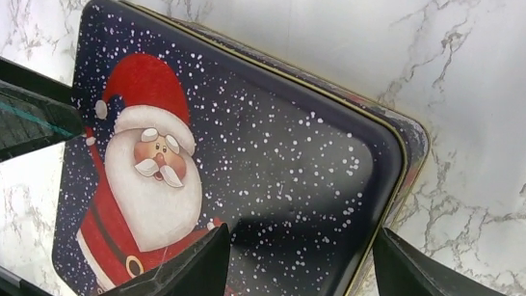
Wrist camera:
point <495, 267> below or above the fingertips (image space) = Below.
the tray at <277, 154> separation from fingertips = 3.5 centimeters.
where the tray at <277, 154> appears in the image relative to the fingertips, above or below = Above.
